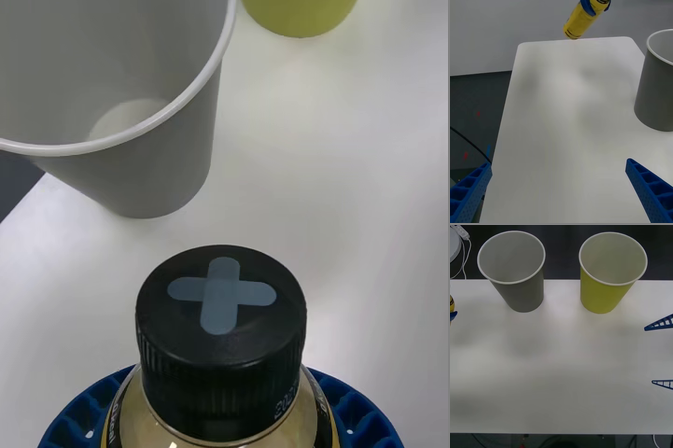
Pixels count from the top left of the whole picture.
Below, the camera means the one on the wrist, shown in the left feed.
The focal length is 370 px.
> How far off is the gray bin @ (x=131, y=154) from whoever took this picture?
23.3 cm
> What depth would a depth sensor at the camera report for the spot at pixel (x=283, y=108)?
46.7 cm
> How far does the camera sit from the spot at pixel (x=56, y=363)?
38.6 cm
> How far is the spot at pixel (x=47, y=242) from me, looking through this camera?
42.1 cm
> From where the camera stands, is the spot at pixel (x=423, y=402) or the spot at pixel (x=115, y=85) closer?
The spot at pixel (x=423, y=402)
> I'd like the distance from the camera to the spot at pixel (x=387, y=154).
45.1 cm
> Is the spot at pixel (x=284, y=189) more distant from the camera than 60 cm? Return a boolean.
False
